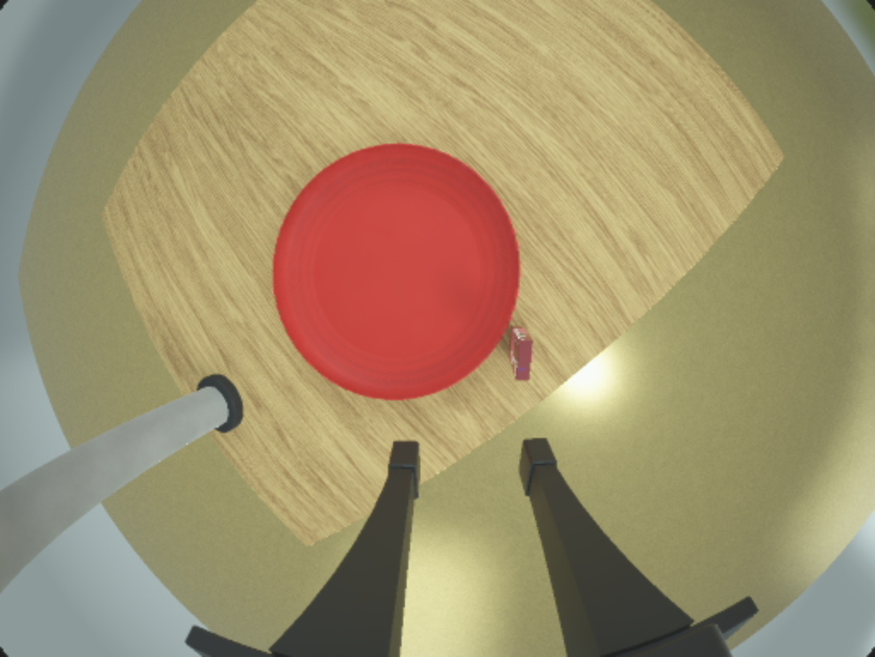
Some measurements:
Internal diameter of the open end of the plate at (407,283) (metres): 0.273
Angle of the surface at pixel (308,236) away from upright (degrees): 67
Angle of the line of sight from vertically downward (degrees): 11
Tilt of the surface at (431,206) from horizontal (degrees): 0
